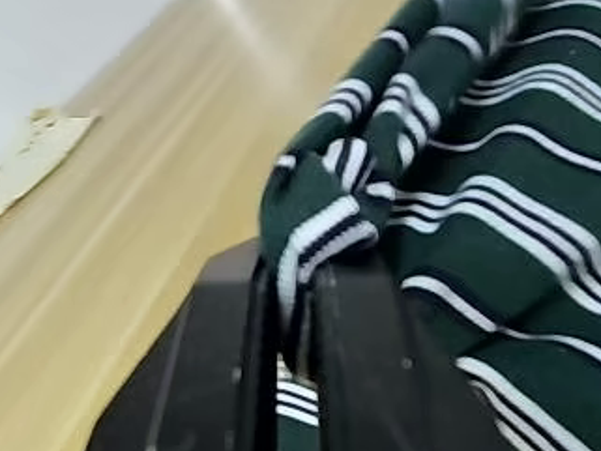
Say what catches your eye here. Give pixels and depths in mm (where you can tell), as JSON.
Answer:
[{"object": "small crumpled beige scrap", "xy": [10, 180], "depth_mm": 637}, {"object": "striped cloth", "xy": [570, 184]}]

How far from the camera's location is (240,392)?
0.208 ft

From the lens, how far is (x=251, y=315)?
0.07 m

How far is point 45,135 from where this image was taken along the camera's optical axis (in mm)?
682

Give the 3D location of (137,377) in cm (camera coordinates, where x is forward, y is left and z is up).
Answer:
(6.6, 1.9, -1.7)

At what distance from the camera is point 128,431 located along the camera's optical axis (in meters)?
0.06

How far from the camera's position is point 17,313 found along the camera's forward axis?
357 mm

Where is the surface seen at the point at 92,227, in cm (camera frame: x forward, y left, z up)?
(39.6, 14.7, -0.1)

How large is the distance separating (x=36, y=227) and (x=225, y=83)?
0.21 m

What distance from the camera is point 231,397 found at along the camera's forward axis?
0.207ft

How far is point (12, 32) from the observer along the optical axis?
0.75 m

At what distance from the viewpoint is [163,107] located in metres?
0.54

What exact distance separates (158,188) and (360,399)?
13.42 inches

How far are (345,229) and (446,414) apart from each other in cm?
3.0

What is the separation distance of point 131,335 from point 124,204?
0.499 ft
